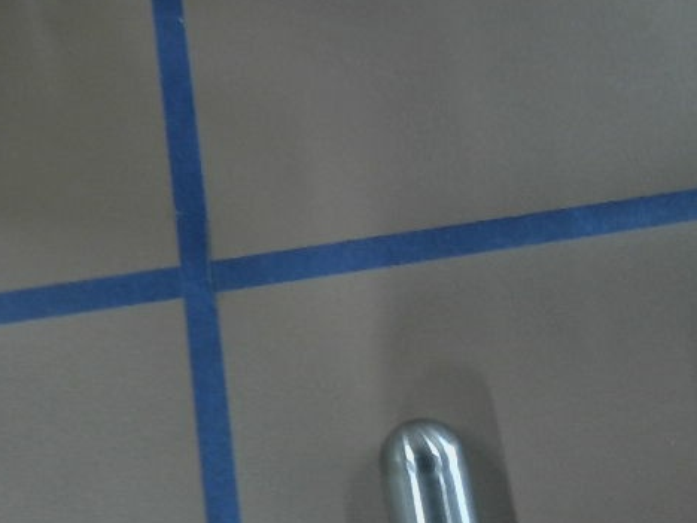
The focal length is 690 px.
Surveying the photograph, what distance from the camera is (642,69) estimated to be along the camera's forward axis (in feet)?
0.706

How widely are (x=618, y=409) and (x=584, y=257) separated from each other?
0.046m

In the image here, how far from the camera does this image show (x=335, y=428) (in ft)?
0.681

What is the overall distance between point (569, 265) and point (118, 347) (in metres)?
0.139

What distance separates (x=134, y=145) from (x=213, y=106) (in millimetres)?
27

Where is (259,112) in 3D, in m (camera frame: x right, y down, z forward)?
(-0.028, -0.047, 0.221)

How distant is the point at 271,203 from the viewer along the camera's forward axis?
21.7 cm

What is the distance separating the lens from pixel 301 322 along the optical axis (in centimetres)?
21.2

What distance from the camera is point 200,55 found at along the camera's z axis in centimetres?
22.4

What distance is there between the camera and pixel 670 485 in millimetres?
200

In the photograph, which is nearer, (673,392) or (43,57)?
(673,392)

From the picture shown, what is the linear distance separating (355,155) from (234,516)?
114 mm

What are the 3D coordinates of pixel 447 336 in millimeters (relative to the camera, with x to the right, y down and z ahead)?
(30, 23, 209)

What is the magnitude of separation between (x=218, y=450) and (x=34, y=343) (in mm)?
65

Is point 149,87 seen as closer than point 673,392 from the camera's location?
No

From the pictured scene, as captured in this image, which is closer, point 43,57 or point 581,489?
point 581,489

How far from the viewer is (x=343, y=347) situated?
0.210 meters

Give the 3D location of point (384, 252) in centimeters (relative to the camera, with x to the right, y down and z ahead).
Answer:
(1.1, -0.3, 21.3)

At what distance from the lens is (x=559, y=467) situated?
20.2cm

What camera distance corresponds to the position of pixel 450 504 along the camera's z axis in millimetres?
190

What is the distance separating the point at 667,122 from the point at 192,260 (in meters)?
0.155
